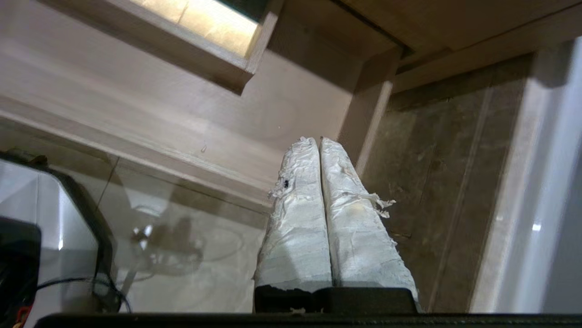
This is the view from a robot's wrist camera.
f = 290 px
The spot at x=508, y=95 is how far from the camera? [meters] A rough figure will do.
0.47 meters
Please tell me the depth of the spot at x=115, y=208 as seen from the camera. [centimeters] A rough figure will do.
74 centimeters
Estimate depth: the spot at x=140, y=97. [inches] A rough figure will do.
21 inches
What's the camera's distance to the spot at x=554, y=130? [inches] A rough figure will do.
16 inches
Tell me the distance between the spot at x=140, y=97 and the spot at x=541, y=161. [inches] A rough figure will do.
26 inches
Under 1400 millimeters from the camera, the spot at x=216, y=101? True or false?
True
